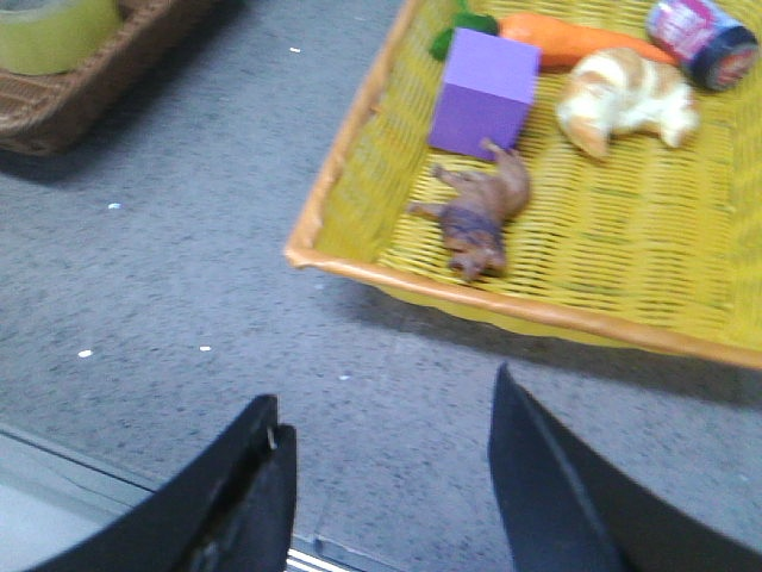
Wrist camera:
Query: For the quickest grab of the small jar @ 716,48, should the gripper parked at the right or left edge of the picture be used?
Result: right
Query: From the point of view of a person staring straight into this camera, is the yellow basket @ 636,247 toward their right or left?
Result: left
